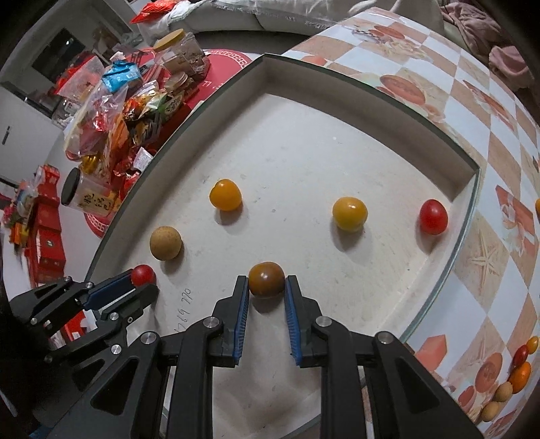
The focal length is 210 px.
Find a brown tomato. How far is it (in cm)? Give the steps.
Position in the image: (266, 279)
Endpoints: (248, 279), (284, 279)
Span in the image = 284 - 248 = 36 px
Physical span ≈ 2.1 cm
Depth = focal length * physical span / span in the image = 210 * 2.1 / 36 = 12.2 cm
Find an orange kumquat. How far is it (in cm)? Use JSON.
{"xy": [225, 195], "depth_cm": 13.5}
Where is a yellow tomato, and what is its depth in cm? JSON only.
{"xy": [349, 208], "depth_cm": 11.1}
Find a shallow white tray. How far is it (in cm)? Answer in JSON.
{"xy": [338, 135], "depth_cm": 14.4}
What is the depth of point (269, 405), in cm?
11.4
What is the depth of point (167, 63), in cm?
41.2
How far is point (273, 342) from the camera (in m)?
0.12
